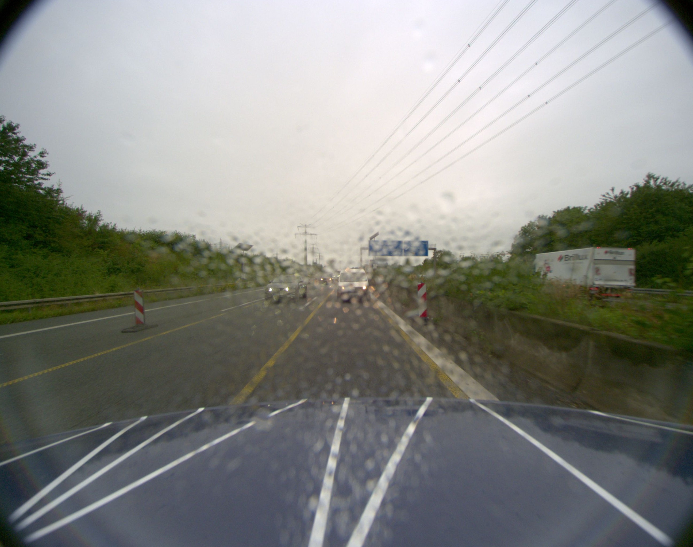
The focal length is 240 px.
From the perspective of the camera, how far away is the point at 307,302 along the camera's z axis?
1405 cm

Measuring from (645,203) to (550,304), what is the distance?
111 ft

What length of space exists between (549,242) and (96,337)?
162ft

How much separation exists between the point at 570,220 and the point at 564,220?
6567 mm

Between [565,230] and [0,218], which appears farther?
[565,230]

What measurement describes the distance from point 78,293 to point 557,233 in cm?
5209

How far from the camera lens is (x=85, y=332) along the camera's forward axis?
7619 mm

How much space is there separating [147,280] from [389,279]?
20024mm

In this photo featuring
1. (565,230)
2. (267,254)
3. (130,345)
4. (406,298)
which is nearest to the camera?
(130,345)

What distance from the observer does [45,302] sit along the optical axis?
34.1 ft

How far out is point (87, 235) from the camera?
20.8 m

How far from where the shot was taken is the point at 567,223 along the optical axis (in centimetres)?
3518

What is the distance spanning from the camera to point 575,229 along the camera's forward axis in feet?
106

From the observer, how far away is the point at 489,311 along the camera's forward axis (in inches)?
183

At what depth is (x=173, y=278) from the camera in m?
24.2

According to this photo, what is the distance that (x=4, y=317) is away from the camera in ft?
31.9

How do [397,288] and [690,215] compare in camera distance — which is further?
[690,215]

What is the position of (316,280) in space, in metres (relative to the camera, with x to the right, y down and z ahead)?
(-6.33, 0.76, 49.48)

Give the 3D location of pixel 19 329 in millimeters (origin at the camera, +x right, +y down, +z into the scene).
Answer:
(-11306, 1843, 8378)

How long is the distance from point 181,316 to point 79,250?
48.3 feet

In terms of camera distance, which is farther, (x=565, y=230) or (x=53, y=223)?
(x=565, y=230)

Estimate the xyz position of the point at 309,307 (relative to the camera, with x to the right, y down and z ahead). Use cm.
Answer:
(-195, 155, 1233)

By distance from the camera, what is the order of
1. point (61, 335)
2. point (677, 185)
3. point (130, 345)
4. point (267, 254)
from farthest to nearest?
1. point (267, 254)
2. point (677, 185)
3. point (61, 335)
4. point (130, 345)
